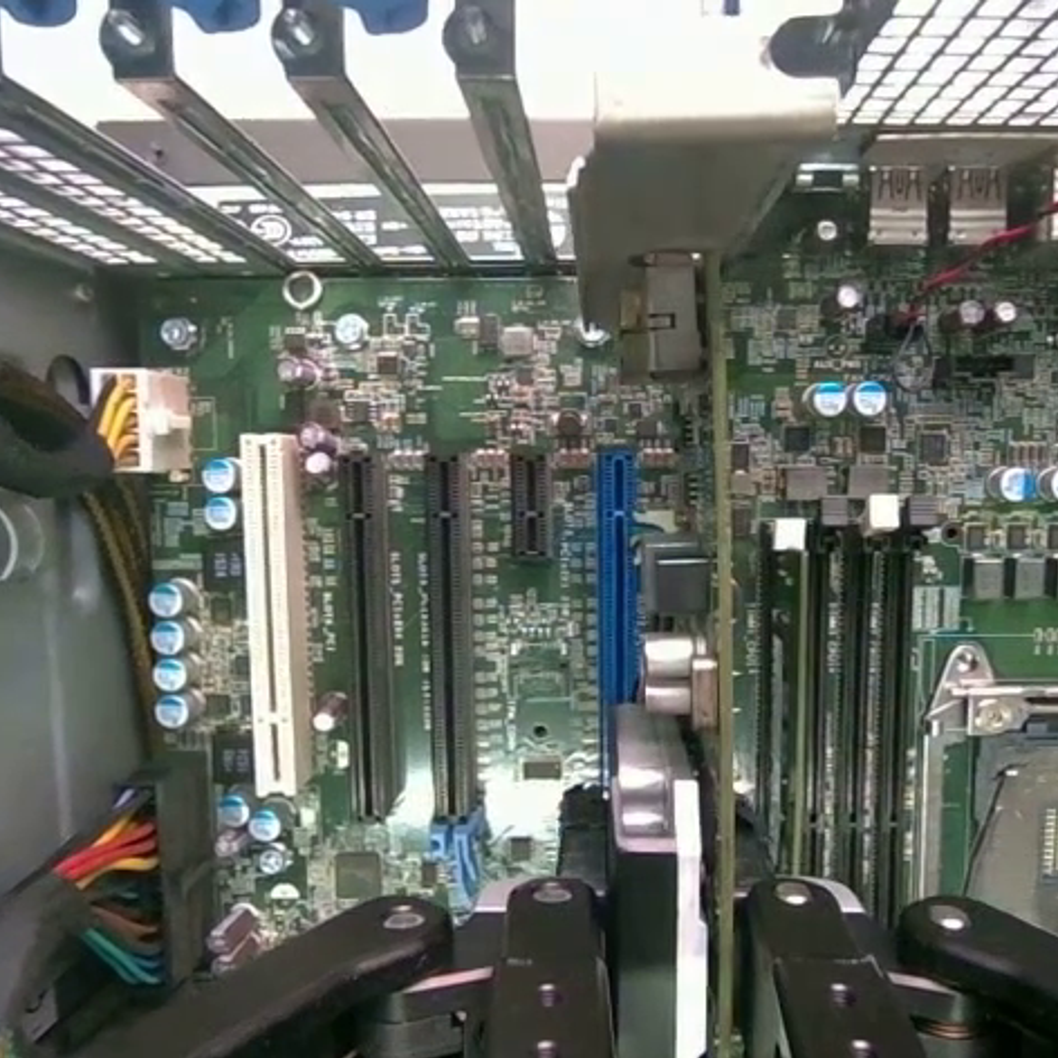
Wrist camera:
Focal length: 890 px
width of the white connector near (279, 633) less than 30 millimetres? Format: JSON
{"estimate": true}
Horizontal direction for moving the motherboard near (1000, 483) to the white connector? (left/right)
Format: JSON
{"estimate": "left"}
